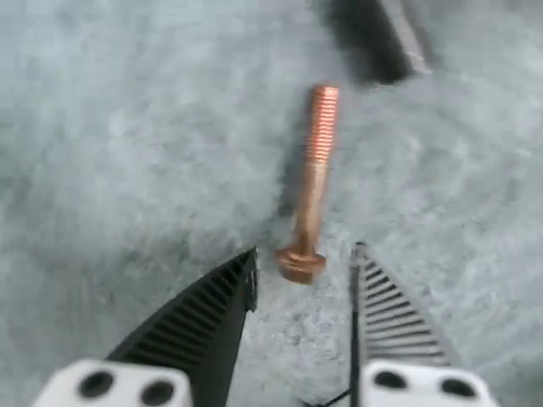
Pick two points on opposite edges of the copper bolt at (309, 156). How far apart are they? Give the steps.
Real size ≈ 7.8 cm
Endpoints: (299, 283), (315, 86)
Size in the image = sqrt((315 - 299)^2 + (283 - 86)^2) = 198 px
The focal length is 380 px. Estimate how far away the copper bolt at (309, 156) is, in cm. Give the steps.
Distance = focal length * real size / size in the image = 380 * 7.8 / 198 = 15.0 cm
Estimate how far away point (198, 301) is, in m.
0.101
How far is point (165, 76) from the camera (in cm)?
14.4
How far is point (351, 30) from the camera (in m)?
0.135
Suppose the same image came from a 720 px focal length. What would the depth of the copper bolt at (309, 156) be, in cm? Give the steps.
Distance = focal length * real size / size in the image = 720 * 7.8 / 198 = 28.4 cm
